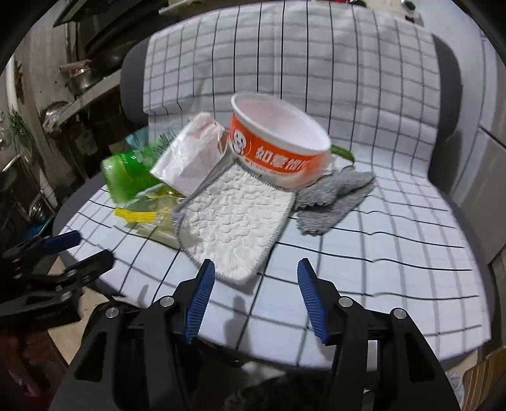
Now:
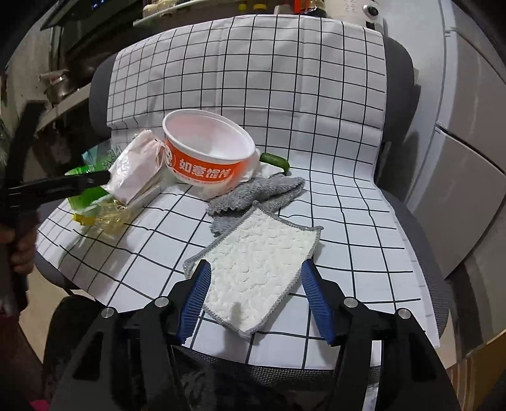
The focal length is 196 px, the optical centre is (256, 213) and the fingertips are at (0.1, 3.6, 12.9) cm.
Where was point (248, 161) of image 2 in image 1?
[325, 153]
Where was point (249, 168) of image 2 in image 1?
[327, 161]
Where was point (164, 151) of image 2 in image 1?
[231, 137]
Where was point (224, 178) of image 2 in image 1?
[300, 169]
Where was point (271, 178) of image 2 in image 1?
[344, 172]
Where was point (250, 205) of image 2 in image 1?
[335, 200]
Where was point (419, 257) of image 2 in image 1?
[475, 256]
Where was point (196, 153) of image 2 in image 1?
[279, 141]
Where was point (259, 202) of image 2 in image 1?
[341, 197]
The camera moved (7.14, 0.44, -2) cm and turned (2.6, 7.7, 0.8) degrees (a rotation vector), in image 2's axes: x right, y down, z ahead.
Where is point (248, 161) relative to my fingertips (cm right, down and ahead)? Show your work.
In image 1: (325, 153)
Lens distortion: too large to triangulate
Depth by eye ≈ 26.8 cm
Right of the camera ≈ -1.1 cm
Down from the camera ≈ -7.3 cm
Offset = (right, down, depth) - fingertips = (-1.1, -7.3, 26.8) - (0.1, 3.6, 12.9) = (-1.2, -10.9, 13.9) cm
If I closed now, would that point be between the fingertips? no
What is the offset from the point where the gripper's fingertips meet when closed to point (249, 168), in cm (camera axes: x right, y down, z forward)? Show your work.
In image 1: (327, 161)
Lens distortion: too large to triangulate
Depth by eye ≈ 27.3 cm
Right of the camera = (x - centre x) × depth / focal length = (249 - 256) × 27.3 / 196 = -1.0 cm
Down from the camera = (y - centre y) × depth / focal length = (168 - 213) × 27.3 / 196 = -6.3 cm
Offset = (right, down, depth) - fingertips = (-1.0, -6.3, 27.3) - (0.1, 3.6, 12.9) = (-1.1, -9.9, 14.4) cm
If I closed now, would that point be between the fingertips? no
